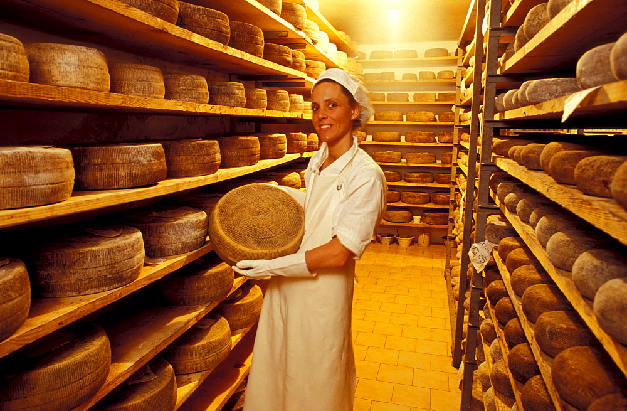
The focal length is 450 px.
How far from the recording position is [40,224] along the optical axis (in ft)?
6.07

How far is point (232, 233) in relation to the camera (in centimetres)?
192

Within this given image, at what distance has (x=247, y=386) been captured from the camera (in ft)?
7.02

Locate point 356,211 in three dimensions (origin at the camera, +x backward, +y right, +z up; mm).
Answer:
(-1771, 168, -25)

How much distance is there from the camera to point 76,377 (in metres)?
1.37

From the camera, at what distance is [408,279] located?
17.1 ft

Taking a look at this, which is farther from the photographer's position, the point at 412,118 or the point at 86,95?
the point at 412,118

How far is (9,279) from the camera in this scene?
1.14m

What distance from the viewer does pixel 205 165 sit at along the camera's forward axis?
2189 millimetres

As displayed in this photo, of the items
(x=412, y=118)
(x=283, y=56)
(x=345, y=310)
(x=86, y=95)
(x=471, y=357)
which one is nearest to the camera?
(x=86, y=95)

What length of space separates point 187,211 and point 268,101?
4.17 ft

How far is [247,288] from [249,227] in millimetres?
1057

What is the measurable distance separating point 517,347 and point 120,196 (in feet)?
5.34

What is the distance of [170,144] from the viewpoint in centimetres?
207

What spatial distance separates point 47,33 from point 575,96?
6.30 feet

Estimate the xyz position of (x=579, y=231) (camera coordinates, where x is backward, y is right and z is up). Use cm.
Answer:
(-143, 84, -8)

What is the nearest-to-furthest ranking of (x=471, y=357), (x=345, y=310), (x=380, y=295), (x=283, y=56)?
(x=345, y=310)
(x=471, y=357)
(x=283, y=56)
(x=380, y=295)

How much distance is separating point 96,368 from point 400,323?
302 centimetres

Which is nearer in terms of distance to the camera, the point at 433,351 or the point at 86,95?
the point at 86,95

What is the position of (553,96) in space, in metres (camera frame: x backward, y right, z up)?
(-1.59, 0.84, 0.38)

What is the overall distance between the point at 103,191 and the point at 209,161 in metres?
0.67

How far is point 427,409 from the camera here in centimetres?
280

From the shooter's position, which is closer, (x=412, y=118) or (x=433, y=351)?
(x=433, y=351)
